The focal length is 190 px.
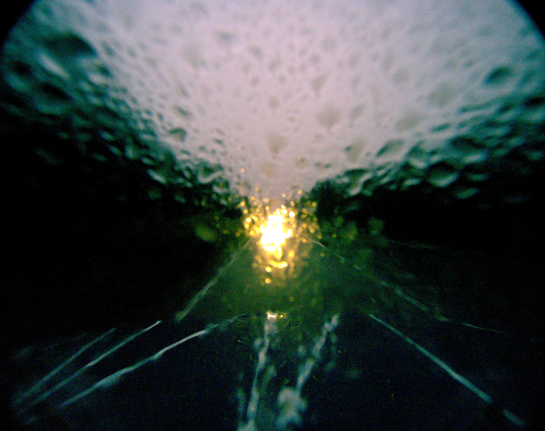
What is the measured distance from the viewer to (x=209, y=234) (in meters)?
12.9

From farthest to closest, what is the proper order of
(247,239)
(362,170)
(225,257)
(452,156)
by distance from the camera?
(362,170) → (452,156) → (247,239) → (225,257)

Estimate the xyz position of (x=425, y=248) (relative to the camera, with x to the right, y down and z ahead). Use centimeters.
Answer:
(694, 141, 876)

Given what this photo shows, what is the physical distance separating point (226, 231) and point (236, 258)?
29.8 feet

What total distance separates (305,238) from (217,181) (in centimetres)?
2918

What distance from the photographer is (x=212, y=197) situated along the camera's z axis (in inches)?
1740

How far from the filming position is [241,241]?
13.2 m

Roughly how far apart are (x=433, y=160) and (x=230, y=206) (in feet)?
86.0

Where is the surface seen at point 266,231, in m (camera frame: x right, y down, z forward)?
(-0.11, 0.20, 2.85)

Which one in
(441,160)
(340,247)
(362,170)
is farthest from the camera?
(362,170)

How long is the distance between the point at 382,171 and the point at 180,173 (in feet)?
104

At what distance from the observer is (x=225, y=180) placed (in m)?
39.0

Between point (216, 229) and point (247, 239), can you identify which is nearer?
point (247, 239)

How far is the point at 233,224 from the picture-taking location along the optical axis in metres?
23.2

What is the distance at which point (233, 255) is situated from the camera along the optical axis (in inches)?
332

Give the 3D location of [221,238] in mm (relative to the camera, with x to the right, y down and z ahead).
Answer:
(-3579, 1450, 13263)

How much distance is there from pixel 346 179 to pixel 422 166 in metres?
18.9

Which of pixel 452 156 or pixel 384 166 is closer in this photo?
pixel 452 156

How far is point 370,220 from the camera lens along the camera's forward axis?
29.2 metres

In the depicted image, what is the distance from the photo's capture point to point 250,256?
7.97 metres

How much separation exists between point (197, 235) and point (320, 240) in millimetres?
7682

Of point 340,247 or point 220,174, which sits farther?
point 220,174

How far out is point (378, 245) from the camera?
9.46m
